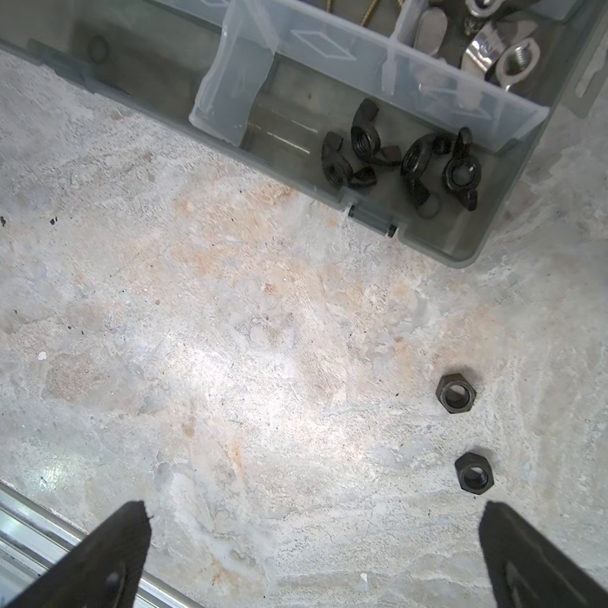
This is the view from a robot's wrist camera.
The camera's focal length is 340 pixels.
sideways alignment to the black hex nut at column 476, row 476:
right 11.2 centimeters
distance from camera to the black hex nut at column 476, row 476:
22.8 centimeters
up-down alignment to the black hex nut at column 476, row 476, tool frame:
down 9.7 centimeters
